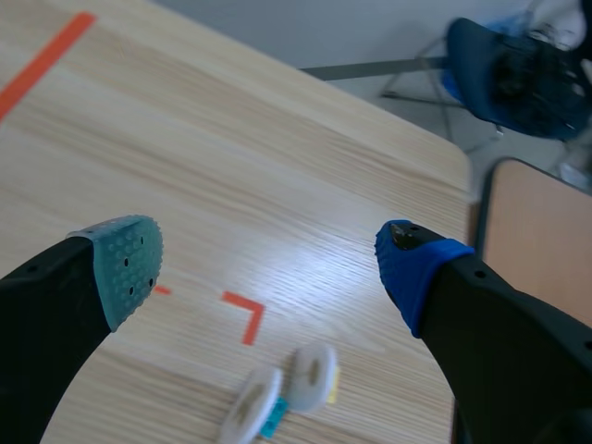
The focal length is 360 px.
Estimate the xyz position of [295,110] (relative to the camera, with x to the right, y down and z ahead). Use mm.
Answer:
(-8, -142, 467)

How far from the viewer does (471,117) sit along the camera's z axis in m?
1.625

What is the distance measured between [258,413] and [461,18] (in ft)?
4.721

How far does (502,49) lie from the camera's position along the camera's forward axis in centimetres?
126.5

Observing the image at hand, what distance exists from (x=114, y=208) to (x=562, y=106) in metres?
1.375

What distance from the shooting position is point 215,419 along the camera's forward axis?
0.309 meters

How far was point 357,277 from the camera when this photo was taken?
403mm

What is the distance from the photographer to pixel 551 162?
1.667 metres

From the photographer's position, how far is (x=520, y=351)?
7.3cm

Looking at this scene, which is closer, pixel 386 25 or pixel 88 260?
pixel 88 260

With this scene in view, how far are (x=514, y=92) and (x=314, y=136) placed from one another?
100.0 cm

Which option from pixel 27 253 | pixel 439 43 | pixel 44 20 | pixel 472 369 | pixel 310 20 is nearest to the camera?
pixel 472 369

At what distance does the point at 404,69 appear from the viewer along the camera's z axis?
5.268 feet

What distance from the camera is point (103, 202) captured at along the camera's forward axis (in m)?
0.349

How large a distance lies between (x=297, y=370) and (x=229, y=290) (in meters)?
0.098

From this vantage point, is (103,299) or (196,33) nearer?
(103,299)

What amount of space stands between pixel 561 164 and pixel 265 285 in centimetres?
183.6

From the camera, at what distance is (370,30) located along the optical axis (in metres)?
1.335

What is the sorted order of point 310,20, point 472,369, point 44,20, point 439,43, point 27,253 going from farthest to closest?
point 439,43, point 310,20, point 44,20, point 27,253, point 472,369

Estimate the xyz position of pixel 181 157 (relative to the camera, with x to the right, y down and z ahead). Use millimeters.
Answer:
(-130, -68, 392)

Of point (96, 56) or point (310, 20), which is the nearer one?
point (96, 56)

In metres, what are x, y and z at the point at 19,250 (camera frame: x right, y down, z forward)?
(-0.246, 0.026, 0.312)

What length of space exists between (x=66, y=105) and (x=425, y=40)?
57.49 inches
